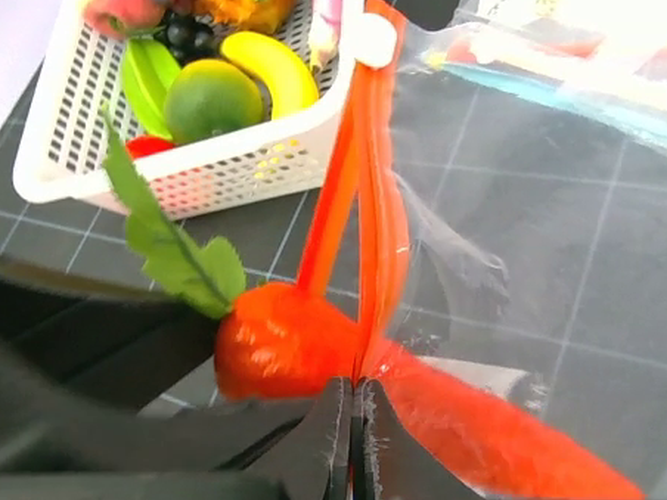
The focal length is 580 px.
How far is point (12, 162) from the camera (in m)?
0.606
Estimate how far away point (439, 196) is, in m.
0.395
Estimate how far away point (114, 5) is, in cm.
44.1
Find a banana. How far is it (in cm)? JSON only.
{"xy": [264, 56], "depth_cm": 45.3}
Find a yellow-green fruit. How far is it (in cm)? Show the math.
Pixel: (211, 99)
Edge pixels: (164, 112), (254, 84)
Size in pixels = √((254 - 164)² + (112 - 84)²) = 94 px
Actual size ≈ 6.9 cm
Depth = focal length × actual size / size in pixels = 580 × 6.9 / 94 = 42.6 cm
